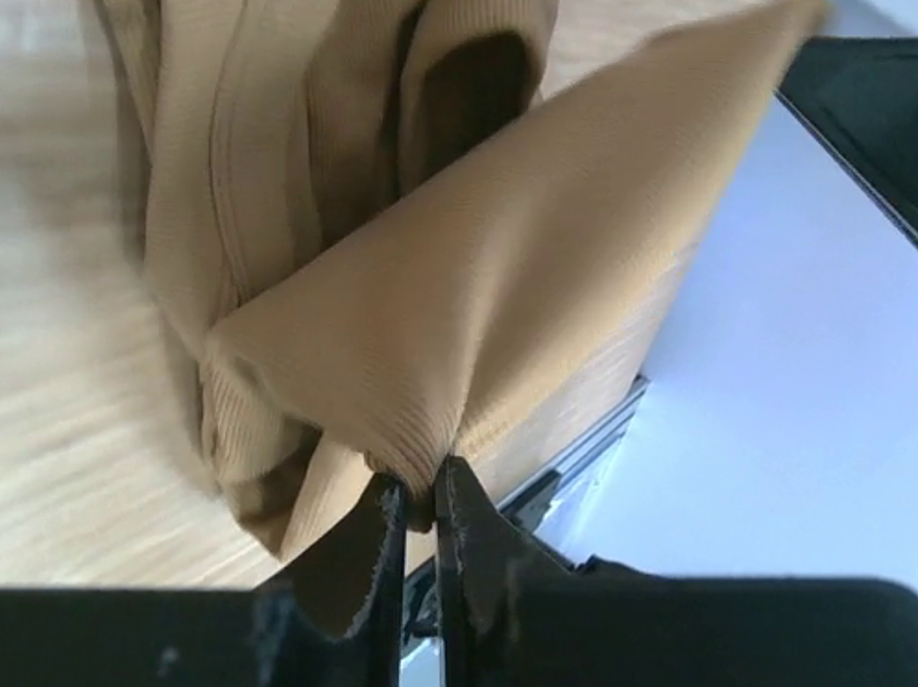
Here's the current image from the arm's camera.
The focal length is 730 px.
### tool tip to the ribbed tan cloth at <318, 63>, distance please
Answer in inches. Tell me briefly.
Looks like 4.1 inches.

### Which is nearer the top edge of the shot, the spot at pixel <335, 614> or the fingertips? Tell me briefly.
The fingertips are nearer the top of the shot than the spot at pixel <335, 614>.

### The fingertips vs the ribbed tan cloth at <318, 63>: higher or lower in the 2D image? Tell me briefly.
The fingertips are lower in the 2D image.

